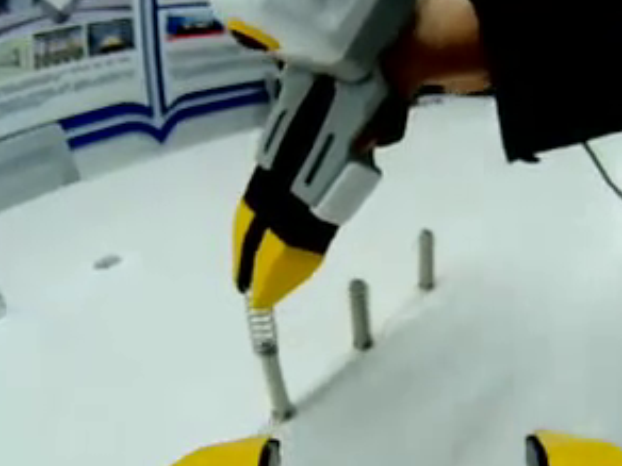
Q1. Report the depth value at the spot at column 216, row 381.
(A) 0.328m
(B) 0.095m
(C) 0.176m
(D) 0.610m
A1. A

Q2. Could you estimate how far the spot at column 58, row 298 is from the camera?
(A) 0.474m
(B) 1.235m
(C) 0.765m
A2. A

Q3. In terms of distance from the camera, by what margin does the spot at column 41, row 358 exceed the spot at column 277, row 228?
(A) 0.280m
(B) 0.153m
A3. B

Q4. Can you tell if the spot at column 463, row 243 is closer to the camera than the spot at column 152, row 67?
(A) Yes
(B) No
A4. A

Q5. Where along the depth axis is the spot at column 152, row 454, counting from the camera?
(A) 0.436m
(B) 0.158m
(C) 0.263m
(D) 0.725m
A5. C

